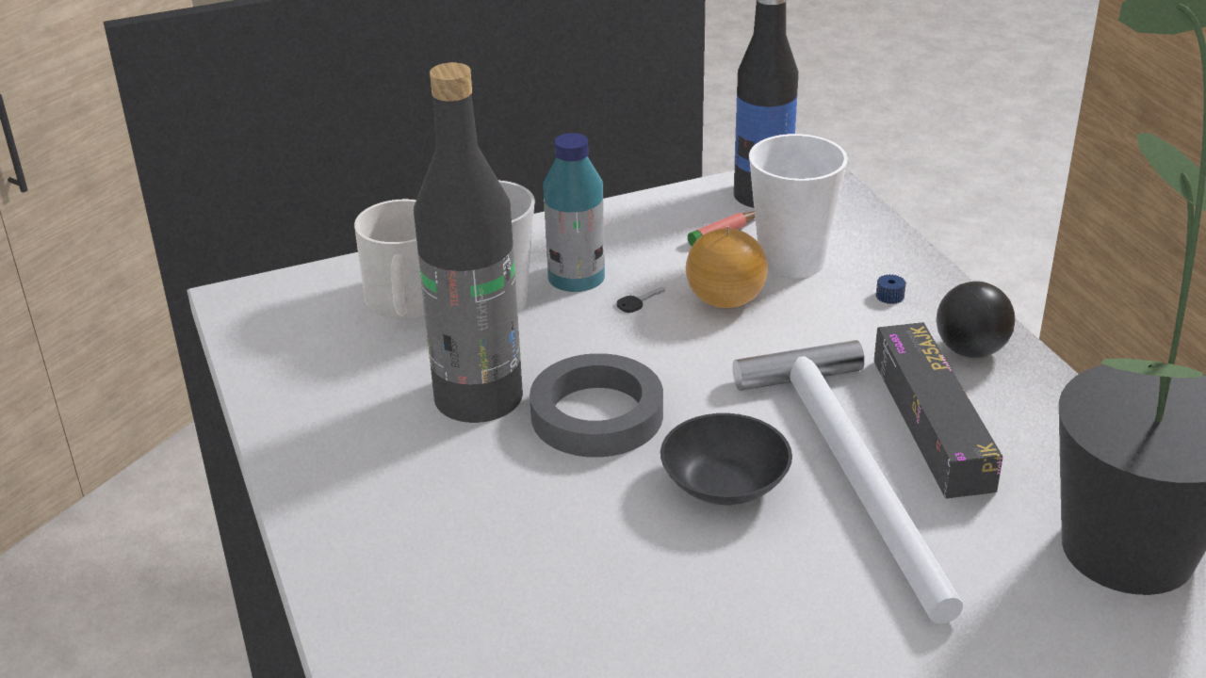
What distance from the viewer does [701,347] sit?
4.355ft

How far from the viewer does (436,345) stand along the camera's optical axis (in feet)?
3.985

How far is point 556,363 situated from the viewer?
1.271 meters

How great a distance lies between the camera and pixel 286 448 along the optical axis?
1.224 m

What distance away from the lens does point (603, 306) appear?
4.544ft

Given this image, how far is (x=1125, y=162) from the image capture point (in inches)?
66.77

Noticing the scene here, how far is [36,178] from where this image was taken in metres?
2.296

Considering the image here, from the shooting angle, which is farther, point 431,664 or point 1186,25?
point 431,664

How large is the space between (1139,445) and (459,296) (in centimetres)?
51.4

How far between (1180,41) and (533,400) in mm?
828

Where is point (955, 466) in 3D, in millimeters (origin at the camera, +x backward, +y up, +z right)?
(-1137, -97, 269)

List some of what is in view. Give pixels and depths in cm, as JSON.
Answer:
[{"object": "cup", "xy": [796, 202], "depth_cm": 135.8}, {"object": "bowl", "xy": [725, 458], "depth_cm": 119.5}]

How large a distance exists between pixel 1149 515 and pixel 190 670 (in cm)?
164.2

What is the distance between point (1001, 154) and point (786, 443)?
2.552m

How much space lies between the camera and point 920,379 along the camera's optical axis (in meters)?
1.220

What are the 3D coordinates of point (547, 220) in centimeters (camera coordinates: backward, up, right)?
(-137.8, 10.9, -5.1)

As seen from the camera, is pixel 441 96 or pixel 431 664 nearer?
pixel 431 664

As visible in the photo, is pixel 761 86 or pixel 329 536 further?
pixel 761 86
